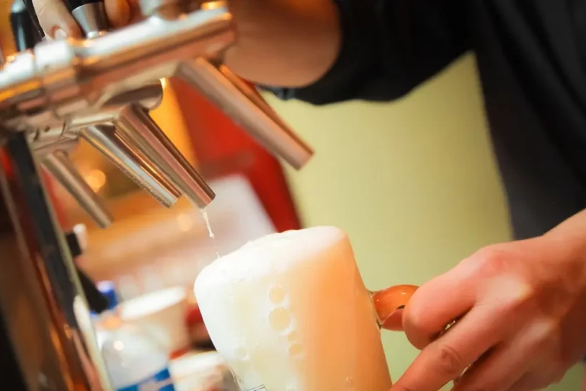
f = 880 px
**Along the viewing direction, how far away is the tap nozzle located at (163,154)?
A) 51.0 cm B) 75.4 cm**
A)

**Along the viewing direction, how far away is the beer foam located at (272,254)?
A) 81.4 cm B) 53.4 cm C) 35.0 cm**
B)

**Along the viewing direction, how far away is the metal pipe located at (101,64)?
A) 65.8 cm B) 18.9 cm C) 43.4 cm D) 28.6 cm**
C)

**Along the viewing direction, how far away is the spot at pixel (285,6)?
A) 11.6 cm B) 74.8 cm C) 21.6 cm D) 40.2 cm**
B)

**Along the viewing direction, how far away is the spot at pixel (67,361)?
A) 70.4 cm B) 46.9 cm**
B)

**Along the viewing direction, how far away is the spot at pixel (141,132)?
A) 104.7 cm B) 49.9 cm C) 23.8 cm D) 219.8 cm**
B)

